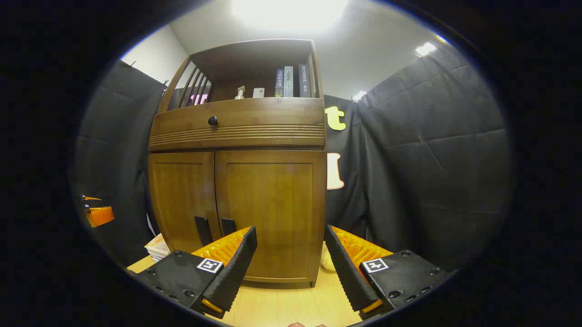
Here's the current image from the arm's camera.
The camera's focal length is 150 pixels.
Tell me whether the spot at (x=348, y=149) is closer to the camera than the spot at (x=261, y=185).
no
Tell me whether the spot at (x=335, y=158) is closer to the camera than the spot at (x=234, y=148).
no
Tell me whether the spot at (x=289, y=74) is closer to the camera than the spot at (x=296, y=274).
no
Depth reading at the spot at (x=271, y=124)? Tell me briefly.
Its depth is about 34.5 cm.
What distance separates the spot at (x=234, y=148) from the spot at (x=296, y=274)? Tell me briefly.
Estimated: 46.9 cm.
